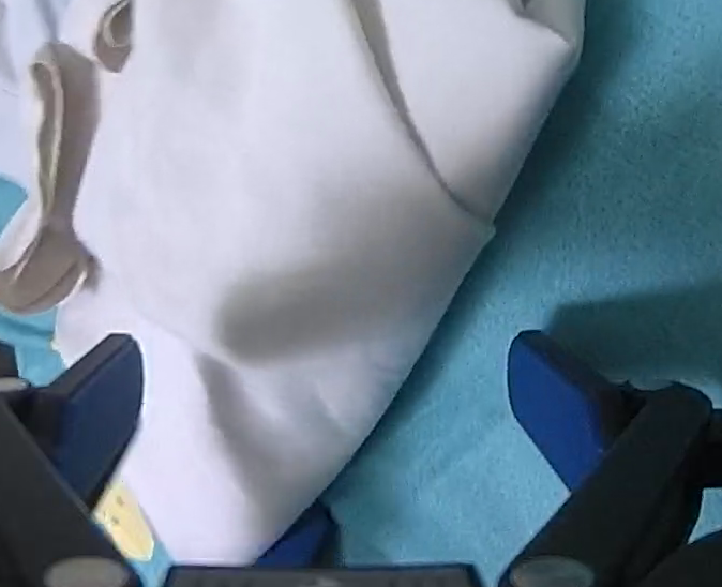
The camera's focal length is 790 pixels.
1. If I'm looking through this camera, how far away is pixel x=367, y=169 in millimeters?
Depth: 164mm.
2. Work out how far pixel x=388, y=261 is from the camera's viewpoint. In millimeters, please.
About 175mm.
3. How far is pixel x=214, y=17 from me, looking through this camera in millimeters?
Somewhere near 184mm.
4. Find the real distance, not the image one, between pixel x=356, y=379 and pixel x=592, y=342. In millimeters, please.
Somewhere around 61mm.
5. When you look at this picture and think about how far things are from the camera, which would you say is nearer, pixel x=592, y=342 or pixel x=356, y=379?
Pixel x=592, y=342, I think.
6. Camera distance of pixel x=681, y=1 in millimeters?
141mm.
